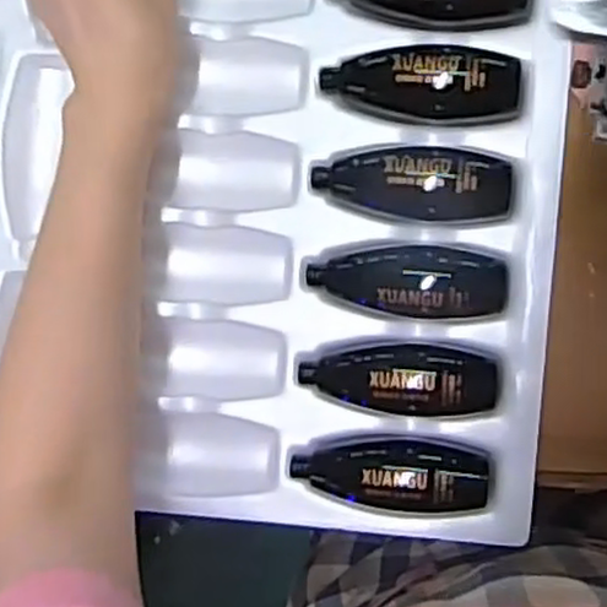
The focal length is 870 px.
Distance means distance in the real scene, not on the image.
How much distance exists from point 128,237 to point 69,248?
0.030 meters

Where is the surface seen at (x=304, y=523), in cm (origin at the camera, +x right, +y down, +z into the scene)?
(0.1, 11.7, 46.2)

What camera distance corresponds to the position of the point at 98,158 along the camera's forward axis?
439mm

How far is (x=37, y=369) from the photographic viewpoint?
16.26 inches

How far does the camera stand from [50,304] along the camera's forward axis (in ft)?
1.387

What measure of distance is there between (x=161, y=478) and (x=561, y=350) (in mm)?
229

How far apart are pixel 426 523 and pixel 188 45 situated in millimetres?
287

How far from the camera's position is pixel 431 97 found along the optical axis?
0.494 metres

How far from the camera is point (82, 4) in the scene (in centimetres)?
43.9

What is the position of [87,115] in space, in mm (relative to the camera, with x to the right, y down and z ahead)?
(-105, -92, 450)

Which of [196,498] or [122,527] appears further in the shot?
[196,498]

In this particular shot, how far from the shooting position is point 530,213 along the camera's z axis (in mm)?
445

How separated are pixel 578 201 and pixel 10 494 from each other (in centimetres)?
31.0

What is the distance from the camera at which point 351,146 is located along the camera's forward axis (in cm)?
46.8

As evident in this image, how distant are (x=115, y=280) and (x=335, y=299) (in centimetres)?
11.1

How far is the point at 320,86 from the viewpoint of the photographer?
0.469 metres

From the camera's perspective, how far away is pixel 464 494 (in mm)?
430

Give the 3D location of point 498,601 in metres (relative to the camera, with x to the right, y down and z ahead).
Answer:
(0.090, 0.139, 0.392)

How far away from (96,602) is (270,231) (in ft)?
0.711

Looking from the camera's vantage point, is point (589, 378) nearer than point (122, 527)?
No
